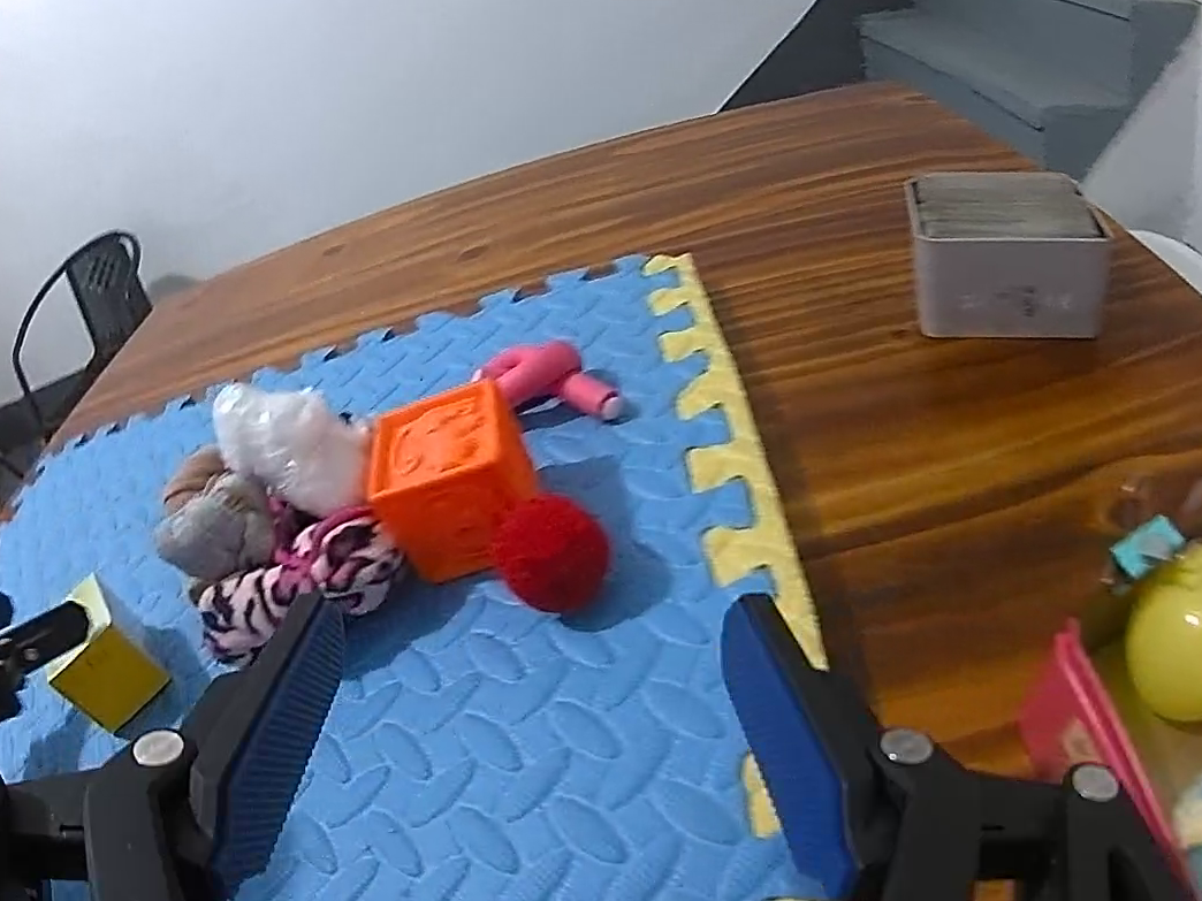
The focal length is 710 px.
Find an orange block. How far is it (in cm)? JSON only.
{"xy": [451, 465], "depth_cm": 25.6}
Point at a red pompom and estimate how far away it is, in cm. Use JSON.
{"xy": [547, 543], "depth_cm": 23.1}
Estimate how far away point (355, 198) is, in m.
2.009
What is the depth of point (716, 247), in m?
0.469
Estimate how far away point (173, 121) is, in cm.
183.4
